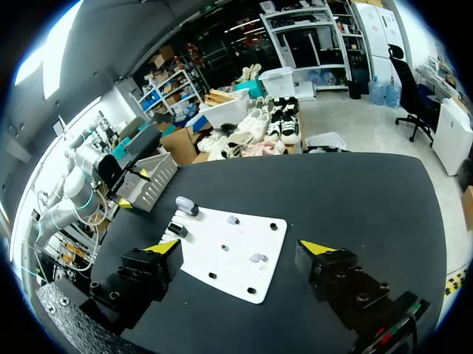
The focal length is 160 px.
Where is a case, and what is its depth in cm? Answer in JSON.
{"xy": [184, 204], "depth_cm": 34.3}
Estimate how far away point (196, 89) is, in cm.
295.0
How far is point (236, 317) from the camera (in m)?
0.191
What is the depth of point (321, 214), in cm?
25.7
